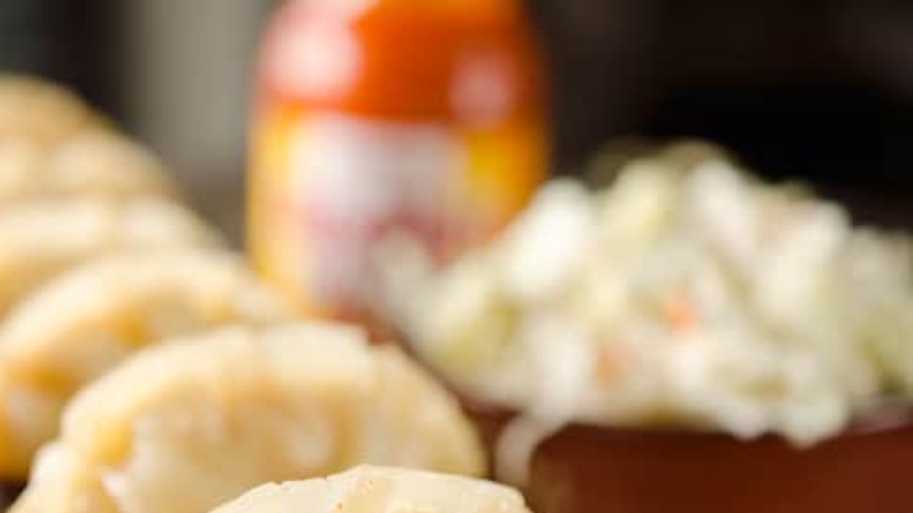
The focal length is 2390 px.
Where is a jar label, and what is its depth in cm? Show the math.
Pixel: (378, 198)
Edges: (250, 224), (547, 160)
Span in pixels = √((547 − 250)² + (224 − 160)²) = 304 px
Actual span ≈ 7.5 cm
Distance = focal length × actual span ÷ span in pixels = 2390 × 7.5 ÷ 304 = 59.0 cm
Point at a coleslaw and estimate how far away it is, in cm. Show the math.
Pixel: (675, 307)
Edges: (397, 303), (912, 310)
Span in pixels = √((912 − 397)² + (310 − 303)²) = 515 px
Actual span ≈ 11.3 cm
Distance = focal length × actual span ÷ span in pixels = 2390 × 11.3 ÷ 515 = 52.4 cm
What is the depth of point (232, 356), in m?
0.347
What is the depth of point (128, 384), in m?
0.347
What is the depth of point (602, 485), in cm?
44.6
